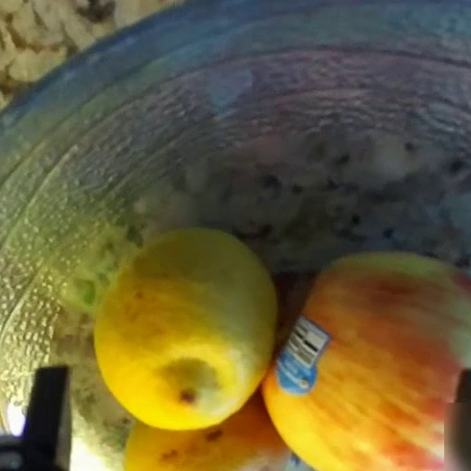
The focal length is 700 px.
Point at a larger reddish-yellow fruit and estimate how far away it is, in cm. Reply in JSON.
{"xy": [404, 323], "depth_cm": 20.8}
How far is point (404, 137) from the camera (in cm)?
25.4
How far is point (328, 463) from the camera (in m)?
0.227
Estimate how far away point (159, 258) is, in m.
0.218
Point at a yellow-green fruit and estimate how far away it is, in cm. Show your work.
Location: (186, 316)
Opposite edges: (135, 417), (240, 241)
Size in the image = √((240 − 135)² + (417 − 241)²) = 205 px
Actual size ≈ 6.7 cm
Distance from the camera = focal length × actual size / size in the image = 700 × 6.7 / 205 = 22.9 cm
